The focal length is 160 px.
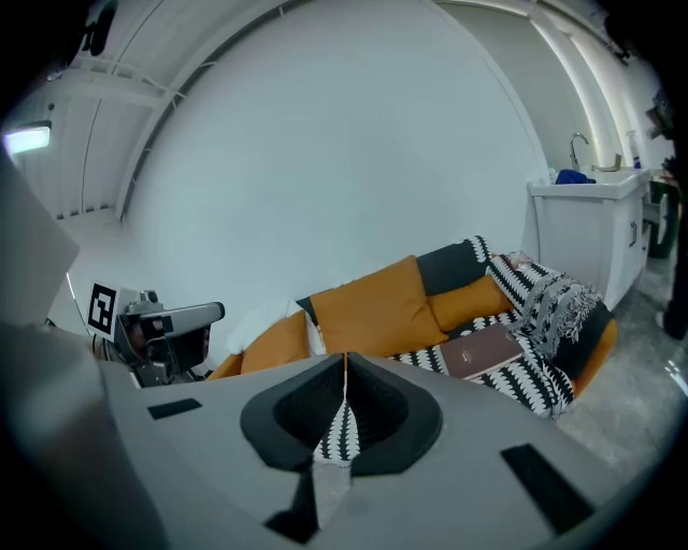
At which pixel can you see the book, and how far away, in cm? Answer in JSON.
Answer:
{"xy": [486, 351], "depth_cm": 41.4}

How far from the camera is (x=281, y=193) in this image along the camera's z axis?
76.6 cm

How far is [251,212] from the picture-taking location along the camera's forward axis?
0.82m

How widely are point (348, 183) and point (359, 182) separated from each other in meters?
0.05

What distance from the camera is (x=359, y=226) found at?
2.489 feet

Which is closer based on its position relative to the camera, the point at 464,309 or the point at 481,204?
the point at 464,309

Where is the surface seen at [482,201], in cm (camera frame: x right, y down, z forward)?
(65.9, -35.1, 60.9)

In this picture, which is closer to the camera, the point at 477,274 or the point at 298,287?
the point at 477,274

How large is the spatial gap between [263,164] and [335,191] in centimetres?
44.1

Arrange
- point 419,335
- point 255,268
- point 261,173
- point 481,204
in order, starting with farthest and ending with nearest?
point 255,268
point 261,173
point 481,204
point 419,335

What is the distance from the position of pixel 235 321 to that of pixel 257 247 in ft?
2.31

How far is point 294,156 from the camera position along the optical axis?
2.268ft

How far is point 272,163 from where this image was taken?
71.8 cm

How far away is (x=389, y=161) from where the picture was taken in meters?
0.64

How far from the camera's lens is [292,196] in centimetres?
76.1

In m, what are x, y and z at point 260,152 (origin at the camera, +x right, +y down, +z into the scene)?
(-0.462, -0.666, 0.702)

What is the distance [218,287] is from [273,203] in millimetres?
809

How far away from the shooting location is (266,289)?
0.98 meters
